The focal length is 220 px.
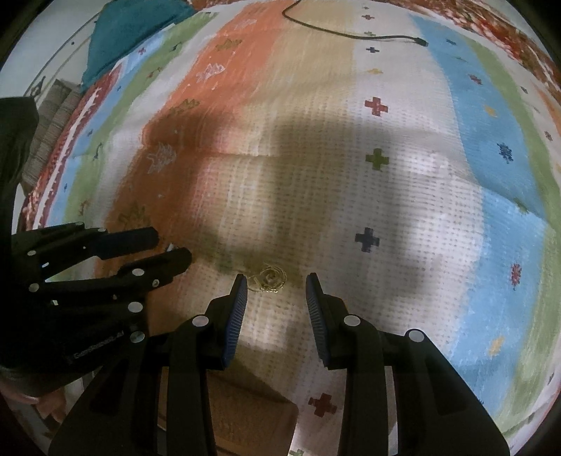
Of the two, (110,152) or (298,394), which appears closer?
(298,394)

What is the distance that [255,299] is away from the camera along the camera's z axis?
0.433 feet

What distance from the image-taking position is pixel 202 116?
0.18m

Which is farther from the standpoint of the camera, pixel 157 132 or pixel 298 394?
pixel 157 132

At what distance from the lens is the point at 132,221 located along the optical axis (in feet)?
0.53

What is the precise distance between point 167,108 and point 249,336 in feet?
0.80

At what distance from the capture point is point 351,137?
140 mm

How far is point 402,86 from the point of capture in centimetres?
14.3

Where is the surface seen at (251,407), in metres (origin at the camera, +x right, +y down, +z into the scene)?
(-0.019, 0.120, 0.108)

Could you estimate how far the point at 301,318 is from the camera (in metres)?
0.12

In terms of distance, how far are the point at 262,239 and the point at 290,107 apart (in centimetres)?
11.0

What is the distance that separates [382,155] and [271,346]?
0.15m

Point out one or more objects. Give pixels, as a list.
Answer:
- black cable (353, 37)
- teal cloth (129, 31)
- coiled gold chain (268, 278)

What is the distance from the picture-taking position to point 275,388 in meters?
0.12

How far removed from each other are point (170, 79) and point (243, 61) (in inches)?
4.30

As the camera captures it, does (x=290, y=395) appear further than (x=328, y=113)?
No

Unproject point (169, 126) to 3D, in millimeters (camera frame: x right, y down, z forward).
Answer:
(-113, -106, 181)

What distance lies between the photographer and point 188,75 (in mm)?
206
